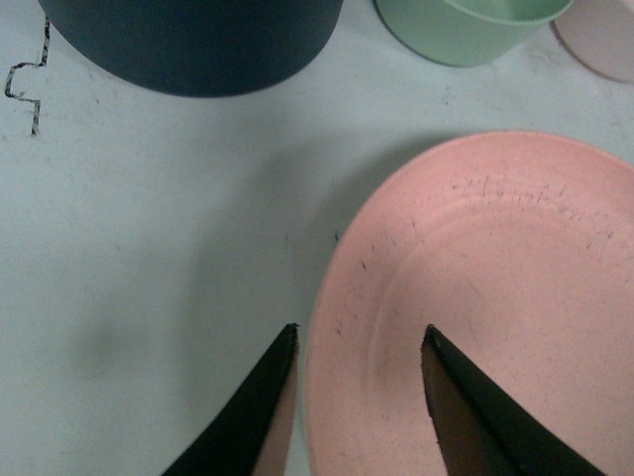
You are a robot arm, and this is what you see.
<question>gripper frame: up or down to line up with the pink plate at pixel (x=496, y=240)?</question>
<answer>down</answer>
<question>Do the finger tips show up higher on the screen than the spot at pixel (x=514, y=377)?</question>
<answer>yes</answer>
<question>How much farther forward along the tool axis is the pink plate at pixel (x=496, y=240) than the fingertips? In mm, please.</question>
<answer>97</answer>
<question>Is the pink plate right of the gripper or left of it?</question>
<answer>right</answer>
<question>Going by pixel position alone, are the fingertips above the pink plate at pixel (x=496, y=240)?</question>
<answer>no</answer>
